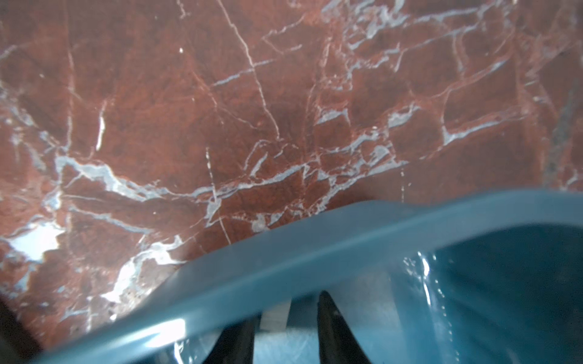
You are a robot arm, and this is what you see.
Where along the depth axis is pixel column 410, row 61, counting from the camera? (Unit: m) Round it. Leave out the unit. 0.10
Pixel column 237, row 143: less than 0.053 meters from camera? No
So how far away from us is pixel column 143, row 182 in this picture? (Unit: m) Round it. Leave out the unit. 0.09
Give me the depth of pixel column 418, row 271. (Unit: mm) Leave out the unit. 104
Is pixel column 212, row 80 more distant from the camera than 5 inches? No
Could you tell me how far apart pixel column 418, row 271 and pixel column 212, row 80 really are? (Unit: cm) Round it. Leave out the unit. 13
